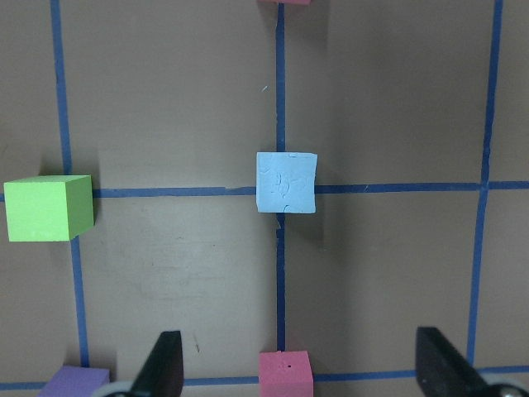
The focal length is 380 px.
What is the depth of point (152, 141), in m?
0.430
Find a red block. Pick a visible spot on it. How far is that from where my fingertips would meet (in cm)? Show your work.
Where the fingertips would meet: at (296, 337), depth ≈ 16.0 cm
Red block: at (285, 372), depth ≈ 43.6 cm
Ahead = object depth - fingertip depth = 43.6 - 16.0 = 27.6 cm
Right of the fingertips ≈ 0.9 cm
Down from the fingertips ≈ 13.9 cm
Straight-line distance = √(ahead² + right² + down²) = √(27.6² + 0.9² + 13.9²) = 30.9 cm
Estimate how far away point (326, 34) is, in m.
0.418
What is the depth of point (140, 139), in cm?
42.9
